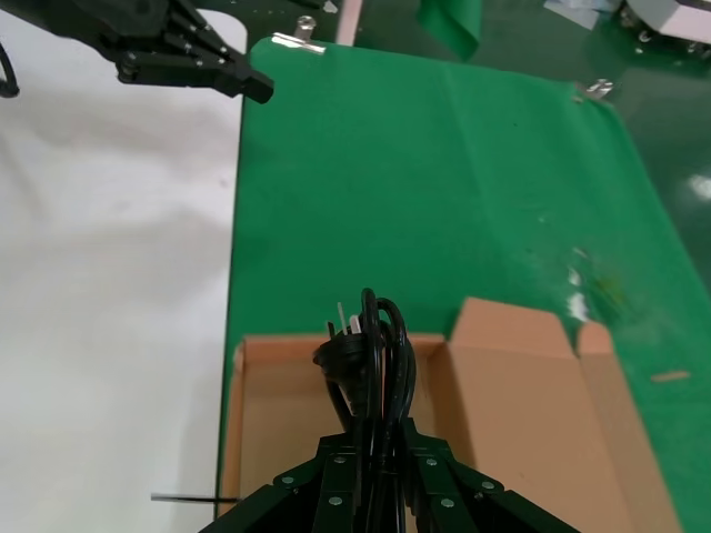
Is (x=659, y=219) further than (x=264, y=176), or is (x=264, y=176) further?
(x=659, y=219)

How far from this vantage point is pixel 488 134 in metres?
0.622

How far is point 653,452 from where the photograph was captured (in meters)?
0.435

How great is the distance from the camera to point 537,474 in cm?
36.4

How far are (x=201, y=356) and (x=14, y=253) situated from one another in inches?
7.68

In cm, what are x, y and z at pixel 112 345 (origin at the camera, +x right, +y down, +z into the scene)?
(-21.0, 6.6, 37.1)

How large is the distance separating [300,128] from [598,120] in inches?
19.32

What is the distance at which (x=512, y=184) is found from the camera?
1.908ft

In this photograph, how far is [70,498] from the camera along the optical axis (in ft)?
1.016

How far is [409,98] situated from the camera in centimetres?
62.4

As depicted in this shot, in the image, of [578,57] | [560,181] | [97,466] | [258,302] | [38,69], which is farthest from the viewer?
[578,57]

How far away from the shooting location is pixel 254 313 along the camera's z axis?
16.54 inches

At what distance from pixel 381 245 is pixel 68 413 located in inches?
12.86

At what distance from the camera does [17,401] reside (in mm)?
332

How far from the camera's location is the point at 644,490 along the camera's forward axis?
1.350ft

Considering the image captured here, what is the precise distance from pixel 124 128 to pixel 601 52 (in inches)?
104.44

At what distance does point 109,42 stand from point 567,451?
0.512 m

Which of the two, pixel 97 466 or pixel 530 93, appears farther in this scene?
pixel 530 93

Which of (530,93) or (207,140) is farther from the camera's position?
(530,93)

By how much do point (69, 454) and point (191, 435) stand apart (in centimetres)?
8.6

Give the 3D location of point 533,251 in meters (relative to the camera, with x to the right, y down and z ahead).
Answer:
(0.215, -0.022, 0.531)

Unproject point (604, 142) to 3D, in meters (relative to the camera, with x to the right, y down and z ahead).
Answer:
(0.387, -0.199, 0.675)

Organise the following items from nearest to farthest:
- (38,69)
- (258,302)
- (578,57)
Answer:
(258,302), (38,69), (578,57)
